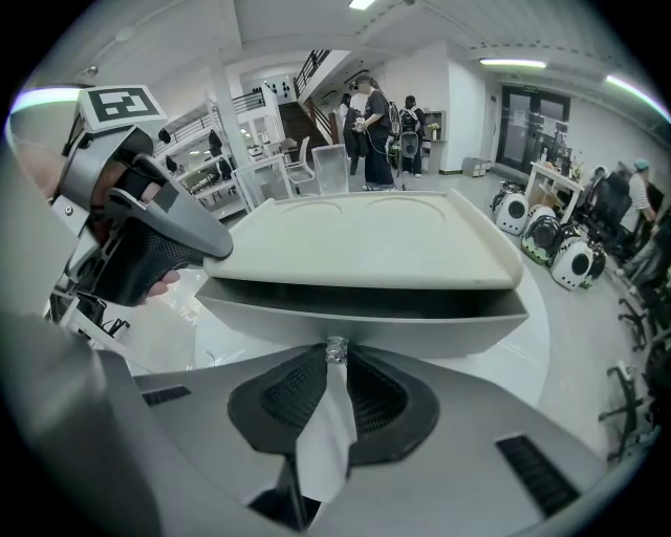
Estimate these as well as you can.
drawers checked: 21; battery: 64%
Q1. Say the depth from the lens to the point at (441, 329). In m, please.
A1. 0.086 metres

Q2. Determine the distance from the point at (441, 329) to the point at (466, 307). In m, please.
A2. 0.067 metres

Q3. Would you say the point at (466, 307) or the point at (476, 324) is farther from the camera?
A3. the point at (466, 307)

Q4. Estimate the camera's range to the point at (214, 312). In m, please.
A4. 0.120 metres

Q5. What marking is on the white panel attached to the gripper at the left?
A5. It has a black-and-white square marker pattern, like a fiducial tag.

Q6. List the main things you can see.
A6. Two grippers, a pale container with a clear knob, chairs, people, stairs, a dark-framed door

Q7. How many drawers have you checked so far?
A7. I have checked 21 drawers.

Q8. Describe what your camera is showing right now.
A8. A gripper is at the clear knob of a pale container with a lid-like top, while another gripper is at its left side, in a bright room with people standing in the background.

